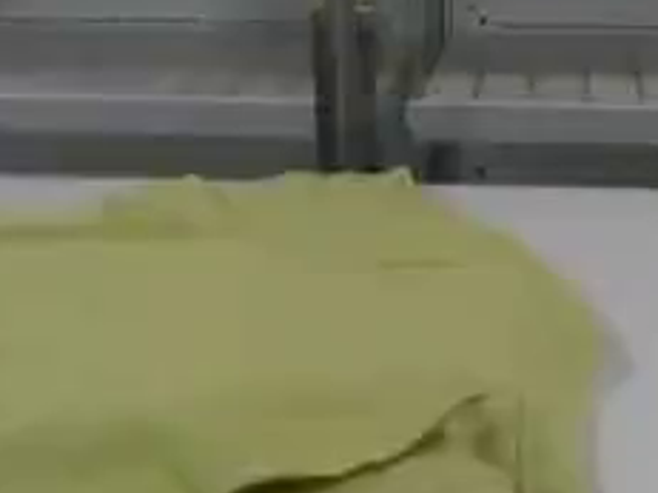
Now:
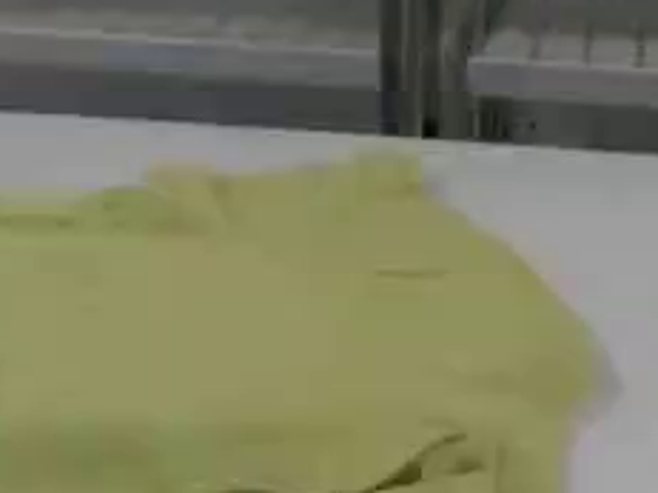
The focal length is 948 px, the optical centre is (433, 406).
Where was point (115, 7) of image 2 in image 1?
[39, 65]
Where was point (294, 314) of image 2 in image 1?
[217, 389]
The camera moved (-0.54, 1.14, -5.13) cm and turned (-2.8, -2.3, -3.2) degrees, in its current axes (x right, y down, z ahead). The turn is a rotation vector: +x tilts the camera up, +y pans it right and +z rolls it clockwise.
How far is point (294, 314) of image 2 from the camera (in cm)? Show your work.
Same point in image 1: (217, 389)
Lens distortion: small
Without the rotation = (217, 389) rotated by (2.8, 2.3, 3.2) degrees = (259, 332)
Parallax in x = 259 − 294 = -35 px
Pixels from centre = 259 − 433 = -174 px
Depth = (focal length × move right − pixels from centre × move ahead) / parallax = (948 × (-0.54) − (-174) × (-5.13)) / (-35) = (-511.92 − 892.62) / (-35) = -1404.54 / (-35) = 40.1 cm
